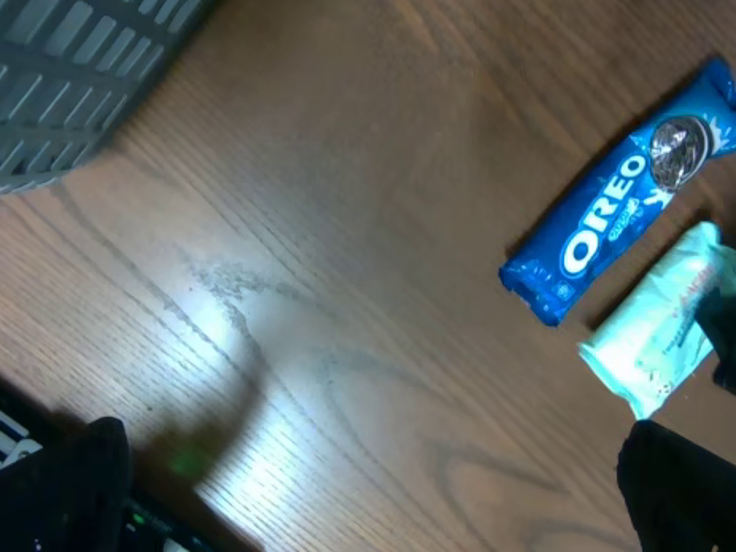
lateral move to align with the pale green soft wipes pack @ (647, 347) (m) = 0.19 to the right
the pale green soft wipes pack @ (647, 347) axial distance ahead of gripper (m) = 0.22
